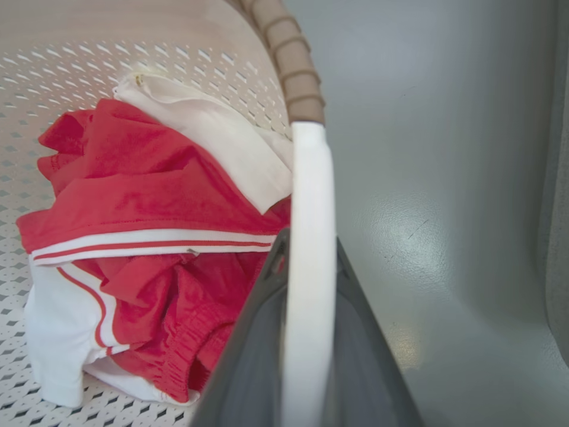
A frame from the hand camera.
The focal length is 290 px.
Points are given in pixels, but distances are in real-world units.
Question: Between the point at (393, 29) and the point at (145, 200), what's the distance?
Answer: Roughly 20.3 cm in a straight line.

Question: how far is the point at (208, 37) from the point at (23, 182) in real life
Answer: Looks like 19.5 cm.

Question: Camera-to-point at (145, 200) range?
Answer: 15.8 cm or so.

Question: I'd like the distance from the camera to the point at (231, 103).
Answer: 17.1 cm.

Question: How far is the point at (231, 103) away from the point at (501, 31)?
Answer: Roughly 18.6 cm in a straight line.

